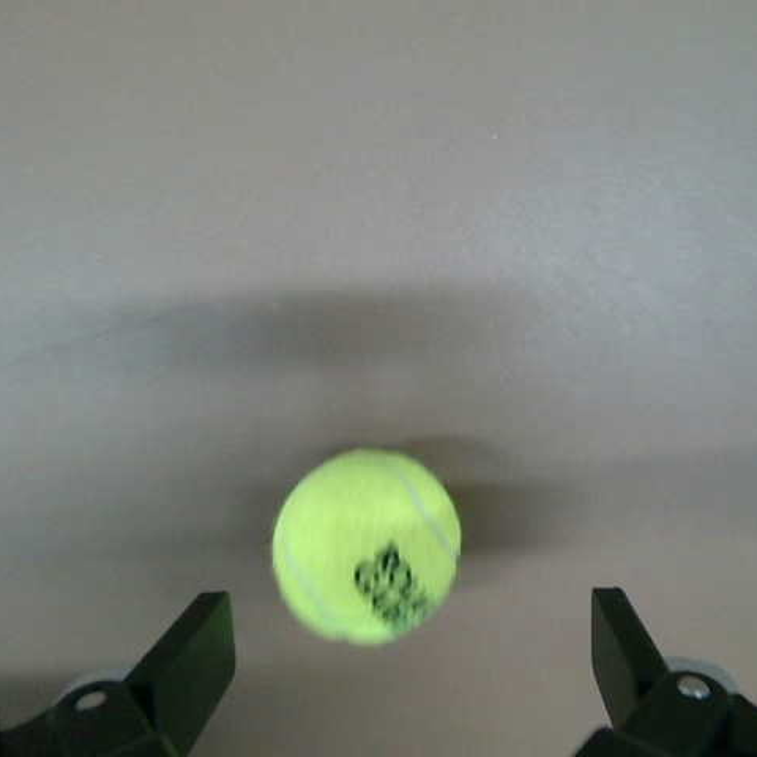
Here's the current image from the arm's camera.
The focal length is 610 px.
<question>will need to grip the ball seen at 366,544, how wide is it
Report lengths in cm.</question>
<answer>7.2 centimeters</answer>
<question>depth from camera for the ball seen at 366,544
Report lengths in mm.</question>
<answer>210 millimeters</answer>
